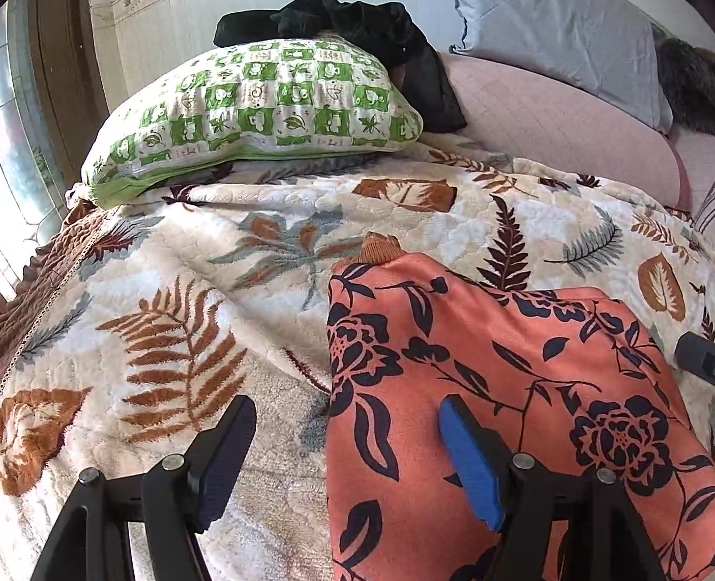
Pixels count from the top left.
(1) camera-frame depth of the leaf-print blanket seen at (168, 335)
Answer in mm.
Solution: Around 213 mm.
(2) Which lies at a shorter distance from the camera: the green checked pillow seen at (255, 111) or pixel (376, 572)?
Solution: That's pixel (376, 572).
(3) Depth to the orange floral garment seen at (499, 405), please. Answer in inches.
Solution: Roughly 5.0 in from the viewpoint.
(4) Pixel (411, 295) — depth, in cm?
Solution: I'd estimate 17.9 cm.
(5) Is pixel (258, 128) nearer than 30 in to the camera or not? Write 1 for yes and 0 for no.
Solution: 1
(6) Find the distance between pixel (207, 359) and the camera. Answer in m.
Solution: About 0.201 m.
